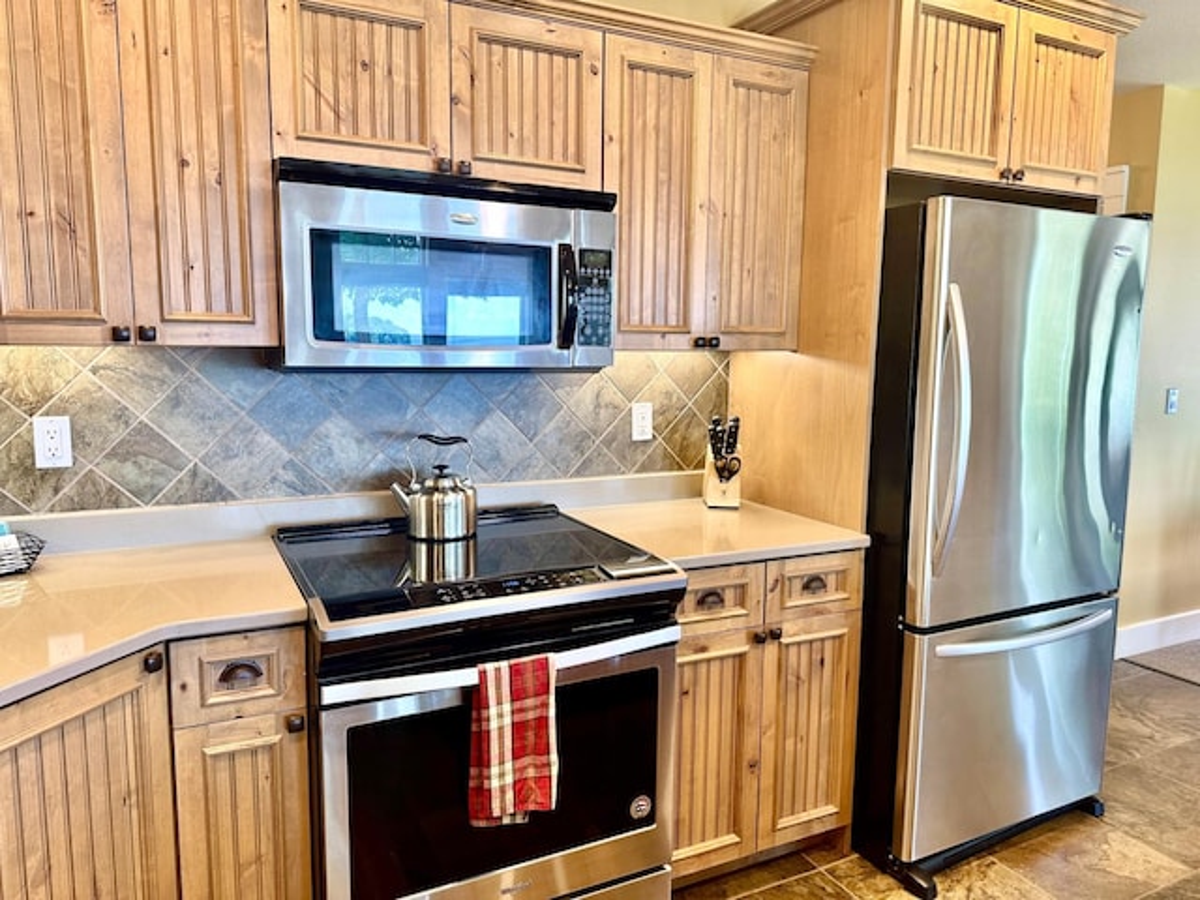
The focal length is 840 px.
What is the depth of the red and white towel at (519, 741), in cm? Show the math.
Edges: (516, 659), (515, 824)
True span ≈ 33.7 cm
Span in the image = √((516 - 515)² + (824 - 659)²) = 165 px
Distance from the camera = focal length · true span / span in the image = 840 · 33.7 / 165 = 171.6 cm
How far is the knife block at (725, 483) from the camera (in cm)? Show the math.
Edges: (724, 454), (721, 509)
True span ≈ 16.9 cm
Span in the image = √((724 - 721)² + (509 - 454)²) = 55 px
Distance from the camera = focal length · true span / span in the image = 840 · 16.9 / 55 = 258.1 cm
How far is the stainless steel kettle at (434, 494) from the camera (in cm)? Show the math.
Edges: (434, 433), (434, 541)
True span ≈ 27.8 cm
Span in the image = 541 - 433 = 108 px
Distance from the camera = focal length · true span / span in the image = 840 · 27.8 / 108 = 216.2 cm
